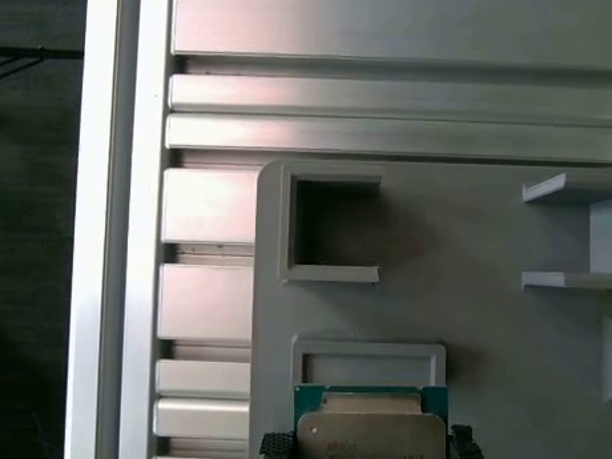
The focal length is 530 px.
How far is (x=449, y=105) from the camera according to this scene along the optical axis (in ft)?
0.724

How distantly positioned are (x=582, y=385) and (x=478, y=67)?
0.138 meters

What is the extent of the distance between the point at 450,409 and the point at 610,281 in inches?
3.11

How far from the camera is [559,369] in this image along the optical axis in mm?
204

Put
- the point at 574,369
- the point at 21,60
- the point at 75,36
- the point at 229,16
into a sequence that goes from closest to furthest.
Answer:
the point at 574,369 → the point at 229,16 → the point at 21,60 → the point at 75,36

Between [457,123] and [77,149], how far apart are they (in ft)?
3.489

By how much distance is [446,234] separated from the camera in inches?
8.27

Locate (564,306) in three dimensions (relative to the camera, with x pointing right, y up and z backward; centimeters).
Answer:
(10.4, -3.1, -20.5)

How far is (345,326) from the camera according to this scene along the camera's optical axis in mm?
210

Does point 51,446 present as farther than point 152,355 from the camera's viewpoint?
Yes

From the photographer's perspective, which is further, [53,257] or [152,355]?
[53,257]

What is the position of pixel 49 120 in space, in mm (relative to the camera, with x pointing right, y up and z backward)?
(-535, 228, -1137)

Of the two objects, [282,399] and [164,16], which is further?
[164,16]

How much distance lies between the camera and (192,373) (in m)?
0.220

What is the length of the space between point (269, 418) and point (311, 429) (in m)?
0.068

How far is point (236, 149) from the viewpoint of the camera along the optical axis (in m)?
0.226

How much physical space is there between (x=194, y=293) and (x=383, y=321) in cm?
7.9

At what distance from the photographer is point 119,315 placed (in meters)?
0.226

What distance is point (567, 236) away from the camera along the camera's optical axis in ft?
0.679

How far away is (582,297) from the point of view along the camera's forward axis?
20.5 cm

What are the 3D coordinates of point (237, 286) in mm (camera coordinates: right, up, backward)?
(-28, -24, -221)

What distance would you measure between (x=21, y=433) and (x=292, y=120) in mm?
1124

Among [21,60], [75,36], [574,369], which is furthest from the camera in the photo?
[75,36]
